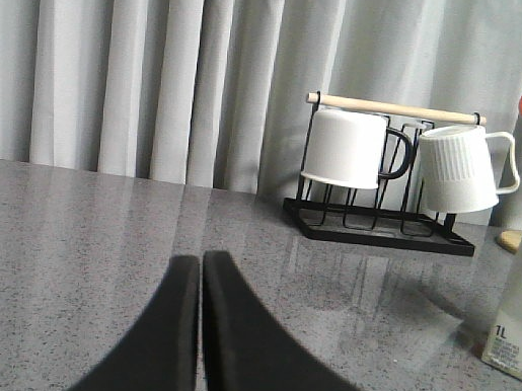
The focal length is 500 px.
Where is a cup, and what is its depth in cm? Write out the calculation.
Pixel: (457, 167)
Edges: (464, 125), (475, 209)
Apparent span = sqrt((475 - 464)^2 + (209 - 125)^2) = 85 px
Physical span: about 10.5 cm
Depth = focal length * physical span / apparent span = 500 * 10.5 / 85 = 61.8 cm
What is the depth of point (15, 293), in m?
0.402
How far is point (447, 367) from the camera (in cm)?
39.1
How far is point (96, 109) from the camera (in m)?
0.799
